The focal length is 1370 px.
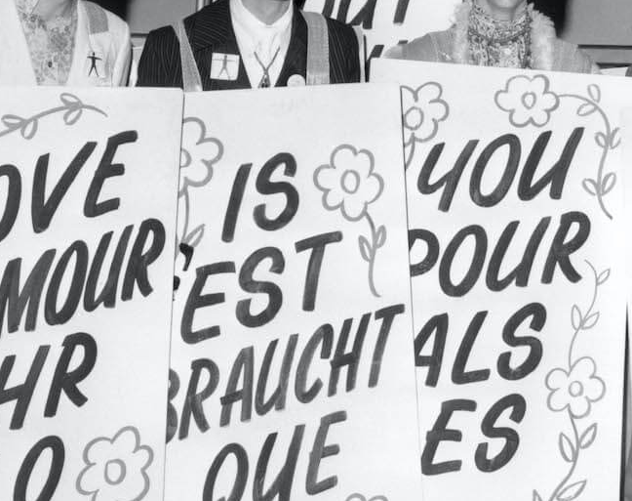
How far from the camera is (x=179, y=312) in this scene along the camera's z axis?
7.83ft

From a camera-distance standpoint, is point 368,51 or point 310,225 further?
point 368,51

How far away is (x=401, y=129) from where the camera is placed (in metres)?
2.43

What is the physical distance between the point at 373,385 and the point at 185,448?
0.35 meters

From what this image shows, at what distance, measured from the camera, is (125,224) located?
2.32 meters

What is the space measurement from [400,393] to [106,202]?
2.03 ft

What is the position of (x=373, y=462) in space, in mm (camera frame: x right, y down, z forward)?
(103, 381, 2450)

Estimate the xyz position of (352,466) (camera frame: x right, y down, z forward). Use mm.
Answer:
(66, 387, 2443)

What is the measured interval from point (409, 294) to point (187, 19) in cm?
69

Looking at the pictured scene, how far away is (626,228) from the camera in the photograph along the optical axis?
2.58 metres

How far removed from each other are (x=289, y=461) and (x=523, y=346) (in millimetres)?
506

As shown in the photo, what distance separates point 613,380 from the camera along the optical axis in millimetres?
2619

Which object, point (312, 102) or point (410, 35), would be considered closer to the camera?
point (312, 102)

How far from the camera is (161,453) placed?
2381 millimetres

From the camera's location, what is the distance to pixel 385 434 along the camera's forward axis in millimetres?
2454

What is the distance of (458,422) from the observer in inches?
102

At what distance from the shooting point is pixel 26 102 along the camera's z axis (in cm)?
227

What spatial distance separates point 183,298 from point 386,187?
0.41m

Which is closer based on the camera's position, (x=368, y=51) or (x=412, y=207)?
(x=412, y=207)

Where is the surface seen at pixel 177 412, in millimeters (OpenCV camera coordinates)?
(-242, 285, 2407)

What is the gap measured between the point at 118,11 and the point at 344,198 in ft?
13.4
